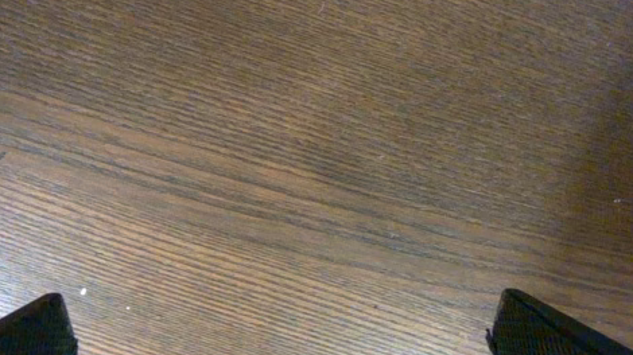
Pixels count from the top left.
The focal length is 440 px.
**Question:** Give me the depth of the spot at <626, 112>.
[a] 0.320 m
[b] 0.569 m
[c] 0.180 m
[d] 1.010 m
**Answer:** [c] 0.180 m

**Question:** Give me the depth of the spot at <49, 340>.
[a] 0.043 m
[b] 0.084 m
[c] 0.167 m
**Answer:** [b] 0.084 m

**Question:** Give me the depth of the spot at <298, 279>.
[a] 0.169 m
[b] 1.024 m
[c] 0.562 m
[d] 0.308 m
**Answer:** [a] 0.169 m

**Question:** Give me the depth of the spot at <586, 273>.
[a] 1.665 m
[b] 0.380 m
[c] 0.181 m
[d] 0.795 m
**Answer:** [c] 0.181 m

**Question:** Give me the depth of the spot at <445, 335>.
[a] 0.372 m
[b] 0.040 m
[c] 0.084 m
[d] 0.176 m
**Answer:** [d] 0.176 m

